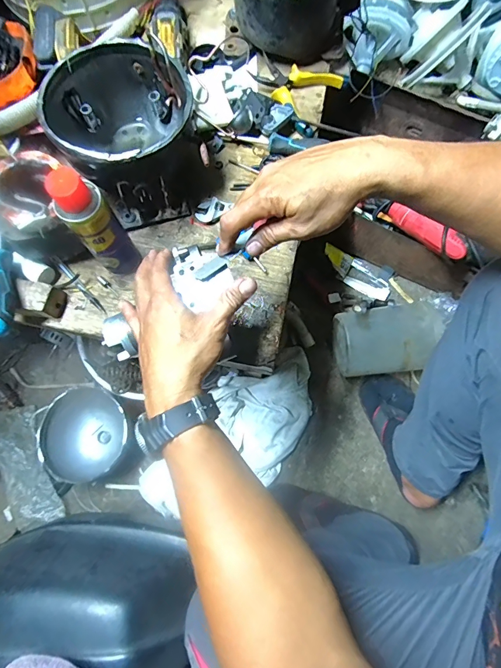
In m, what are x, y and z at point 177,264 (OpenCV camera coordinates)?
(-0.077, -0.073, 0.392)

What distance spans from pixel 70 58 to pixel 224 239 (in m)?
0.341

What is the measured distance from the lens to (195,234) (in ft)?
1.741

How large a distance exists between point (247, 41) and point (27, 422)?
813mm

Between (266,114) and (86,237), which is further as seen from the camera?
(266,114)

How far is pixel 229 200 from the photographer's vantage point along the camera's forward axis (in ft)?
1.771

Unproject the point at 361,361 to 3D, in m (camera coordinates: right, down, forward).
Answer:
(0.204, 0.050, 0.676)

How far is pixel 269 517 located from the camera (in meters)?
0.296

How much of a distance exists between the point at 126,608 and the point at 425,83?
1010 mm

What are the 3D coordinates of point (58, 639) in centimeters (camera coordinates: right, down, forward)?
(-22.0, 35.0, 42.3)

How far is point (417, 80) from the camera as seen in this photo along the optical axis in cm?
73.0

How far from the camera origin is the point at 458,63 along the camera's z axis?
26.99 inches

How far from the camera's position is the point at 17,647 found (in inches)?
16.50

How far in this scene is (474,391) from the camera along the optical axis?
0.455m

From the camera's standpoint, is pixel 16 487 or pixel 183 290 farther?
pixel 16 487

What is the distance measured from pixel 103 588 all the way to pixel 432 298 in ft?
2.603

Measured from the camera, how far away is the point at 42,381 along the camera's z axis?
816mm

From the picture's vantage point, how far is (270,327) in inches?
19.38

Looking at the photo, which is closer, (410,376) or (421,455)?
(421,455)

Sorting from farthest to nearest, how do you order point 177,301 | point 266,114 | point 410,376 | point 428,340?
point 410,376
point 428,340
point 266,114
point 177,301

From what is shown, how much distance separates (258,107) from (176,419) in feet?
1.603

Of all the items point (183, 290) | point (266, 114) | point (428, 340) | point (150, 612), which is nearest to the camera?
point (183, 290)

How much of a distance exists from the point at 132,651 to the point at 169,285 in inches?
16.33
